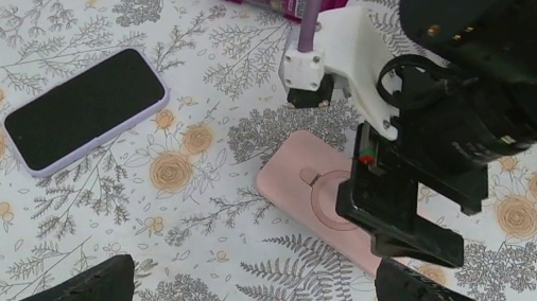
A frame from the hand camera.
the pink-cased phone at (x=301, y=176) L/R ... Right
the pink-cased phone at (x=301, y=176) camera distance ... 38.5 centimeters
